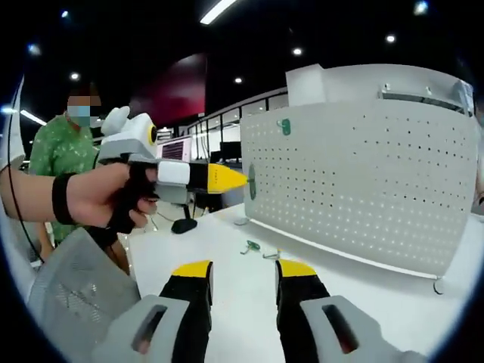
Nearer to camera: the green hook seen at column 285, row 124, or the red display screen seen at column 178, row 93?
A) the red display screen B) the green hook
B) the green hook
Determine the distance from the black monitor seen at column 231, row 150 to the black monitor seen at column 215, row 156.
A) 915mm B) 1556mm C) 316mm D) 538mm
C) 316mm
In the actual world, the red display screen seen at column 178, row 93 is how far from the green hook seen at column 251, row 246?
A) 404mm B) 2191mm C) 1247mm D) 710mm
D) 710mm
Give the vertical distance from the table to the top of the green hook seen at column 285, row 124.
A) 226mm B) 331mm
B) 331mm
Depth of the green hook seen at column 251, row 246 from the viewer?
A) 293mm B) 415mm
B) 415mm
